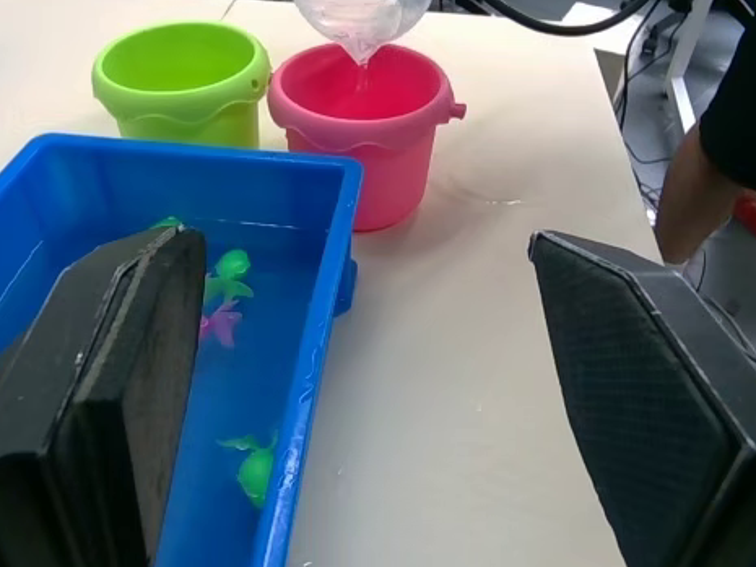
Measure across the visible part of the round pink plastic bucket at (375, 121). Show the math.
Real span ≈ 12.3 cm
Opposite edges: (314, 47), (425, 182)
Span in the image = √((425 − 314)² + (182 − 47)²) = 175 px
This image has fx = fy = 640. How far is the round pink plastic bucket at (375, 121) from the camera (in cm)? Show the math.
Depth = focal length × real span / span in the image = 640 × 12.3 / 175 = 45.0 cm
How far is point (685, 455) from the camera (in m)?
0.060
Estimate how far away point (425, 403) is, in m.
0.330
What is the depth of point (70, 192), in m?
0.394
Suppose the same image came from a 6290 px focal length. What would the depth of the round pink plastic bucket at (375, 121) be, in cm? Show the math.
Depth = focal length × real span / span in the image = 6290 × 12.3 / 175 = 442.1 cm
